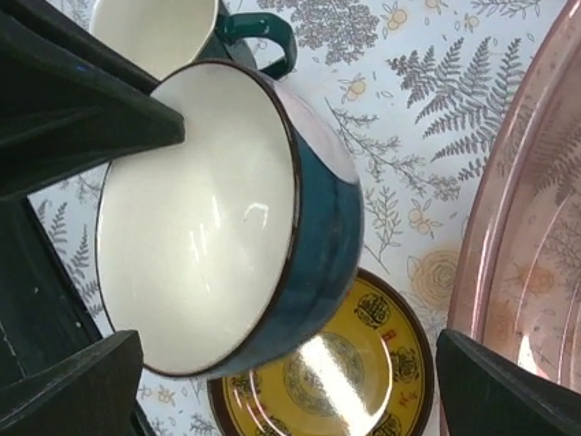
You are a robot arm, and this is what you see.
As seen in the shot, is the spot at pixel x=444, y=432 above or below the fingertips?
below

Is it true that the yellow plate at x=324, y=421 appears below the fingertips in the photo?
yes

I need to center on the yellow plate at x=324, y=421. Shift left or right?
right

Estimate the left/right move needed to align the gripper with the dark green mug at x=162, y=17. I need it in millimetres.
80 mm left

